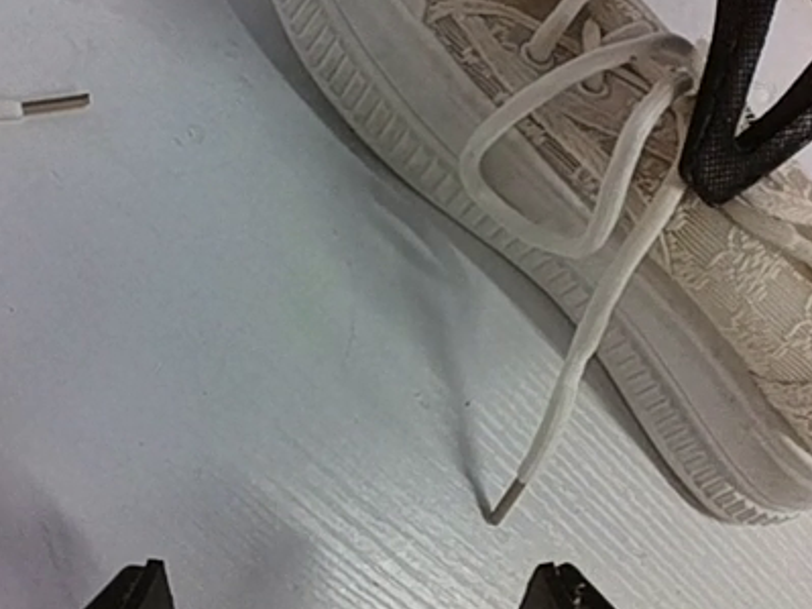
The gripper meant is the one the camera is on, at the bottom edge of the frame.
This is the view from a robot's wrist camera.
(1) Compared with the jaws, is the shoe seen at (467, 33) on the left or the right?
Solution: Right, no doubt.
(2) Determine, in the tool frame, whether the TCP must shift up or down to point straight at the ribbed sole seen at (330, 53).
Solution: Go up.
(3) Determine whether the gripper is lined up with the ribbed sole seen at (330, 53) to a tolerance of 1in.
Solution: No
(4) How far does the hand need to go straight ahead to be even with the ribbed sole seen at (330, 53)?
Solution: Roughly 12.3cm ahead of the tips.
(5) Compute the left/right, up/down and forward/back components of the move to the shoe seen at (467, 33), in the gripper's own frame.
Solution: It's 2.5cm right, 6.4cm up and 10.3cm forward.
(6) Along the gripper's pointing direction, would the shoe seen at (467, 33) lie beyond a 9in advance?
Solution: No
